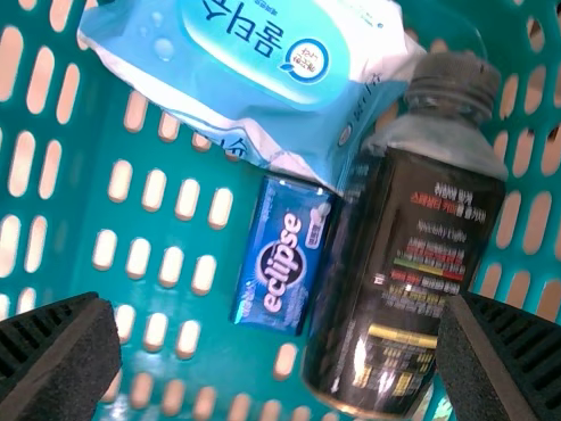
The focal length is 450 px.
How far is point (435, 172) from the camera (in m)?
0.182
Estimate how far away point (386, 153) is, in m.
0.186
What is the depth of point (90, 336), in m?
0.100
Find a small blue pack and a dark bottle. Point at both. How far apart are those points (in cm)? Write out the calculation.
Small blue pack: pixel (283, 259), depth ≈ 22.1 cm
Dark bottle: pixel (406, 273), depth ≈ 18.6 cm
Gap across the image ≈ 5.4 cm
Depth gap = 22.1 - 18.6 = 3.5 cm
Straight-line distance = √(gap across the image² + depth gap²) = √(5.4² + 3.5²) = 6.4 cm
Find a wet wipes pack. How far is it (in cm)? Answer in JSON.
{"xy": [275, 51], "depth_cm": 19.1}
